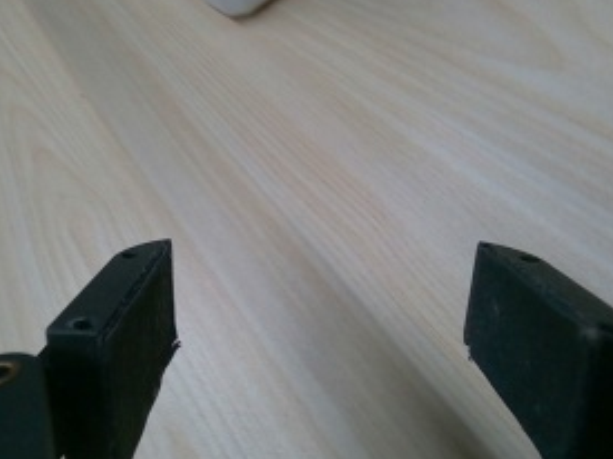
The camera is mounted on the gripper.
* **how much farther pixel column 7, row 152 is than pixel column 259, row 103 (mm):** 35
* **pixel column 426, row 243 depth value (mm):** 150
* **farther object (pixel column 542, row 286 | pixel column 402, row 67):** pixel column 402, row 67
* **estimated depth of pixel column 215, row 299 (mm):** 162
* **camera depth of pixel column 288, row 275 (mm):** 158
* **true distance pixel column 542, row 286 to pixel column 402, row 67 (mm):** 122
